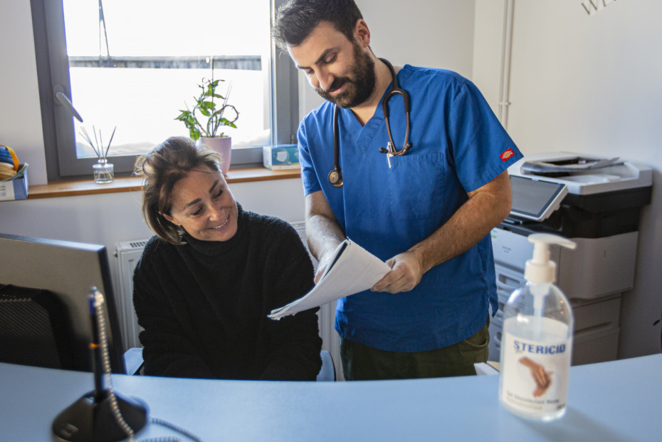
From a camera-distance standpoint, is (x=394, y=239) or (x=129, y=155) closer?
(x=394, y=239)

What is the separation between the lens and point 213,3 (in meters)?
2.55

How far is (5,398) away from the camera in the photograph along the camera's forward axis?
87cm

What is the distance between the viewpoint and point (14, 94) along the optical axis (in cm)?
213

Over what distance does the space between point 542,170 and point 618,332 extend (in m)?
0.90

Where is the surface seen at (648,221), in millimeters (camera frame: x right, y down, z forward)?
(1370, 0, 2393)

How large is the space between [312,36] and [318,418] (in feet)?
2.95

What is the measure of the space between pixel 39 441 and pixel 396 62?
8.39 ft

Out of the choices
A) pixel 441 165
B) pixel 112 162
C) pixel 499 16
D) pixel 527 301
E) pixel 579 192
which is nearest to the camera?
pixel 527 301

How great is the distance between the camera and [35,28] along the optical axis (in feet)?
7.19

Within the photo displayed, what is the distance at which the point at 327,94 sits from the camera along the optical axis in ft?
4.52

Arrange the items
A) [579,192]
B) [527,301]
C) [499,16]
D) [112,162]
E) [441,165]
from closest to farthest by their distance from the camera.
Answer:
[527,301], [441,165], [579,192], [112,162], [499,16]

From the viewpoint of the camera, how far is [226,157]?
2.41 m

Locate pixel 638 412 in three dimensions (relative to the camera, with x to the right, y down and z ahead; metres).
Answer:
(0.44, 0.27, 0.80)

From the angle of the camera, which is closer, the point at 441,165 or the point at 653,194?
the point at 441,165

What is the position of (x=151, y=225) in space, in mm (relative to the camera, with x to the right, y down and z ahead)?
(-493, 12, 1479)

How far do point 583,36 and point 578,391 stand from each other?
2.20 meters

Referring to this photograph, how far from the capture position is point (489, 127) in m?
1.32

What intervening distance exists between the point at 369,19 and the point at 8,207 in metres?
1.89

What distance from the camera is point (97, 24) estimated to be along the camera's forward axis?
235 centimetres

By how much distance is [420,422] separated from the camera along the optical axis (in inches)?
30.6

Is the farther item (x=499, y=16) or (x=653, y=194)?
(x=499, y=16)

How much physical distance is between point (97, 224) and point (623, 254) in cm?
221
